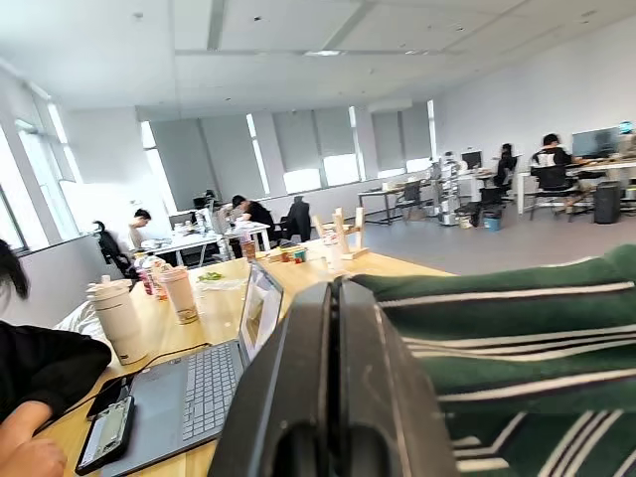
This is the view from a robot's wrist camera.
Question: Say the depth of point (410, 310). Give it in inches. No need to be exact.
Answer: 4 in

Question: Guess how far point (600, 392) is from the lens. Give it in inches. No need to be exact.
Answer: 4 in

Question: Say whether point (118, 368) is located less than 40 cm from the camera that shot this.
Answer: no

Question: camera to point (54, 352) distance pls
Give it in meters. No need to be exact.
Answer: 0.65 m

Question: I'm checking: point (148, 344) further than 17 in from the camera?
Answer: yes

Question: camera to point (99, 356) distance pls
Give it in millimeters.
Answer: 687 mm

